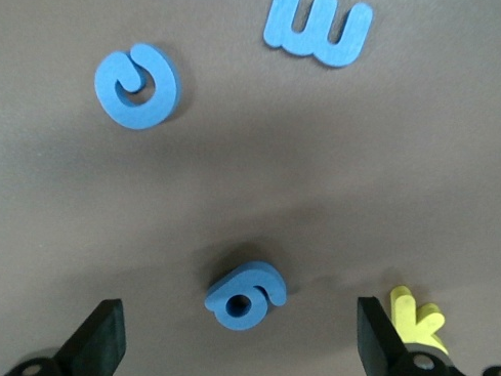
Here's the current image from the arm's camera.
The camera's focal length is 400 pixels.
Question: Does a rightward nudge carry the blue round letter near 137,85 away from the centre or toward the centre of the image?
Answer: toward the centre

Question: Moving the blue round letter near 137,85 which way, right or left, would make it more off-centre in the picture?
Answer: left

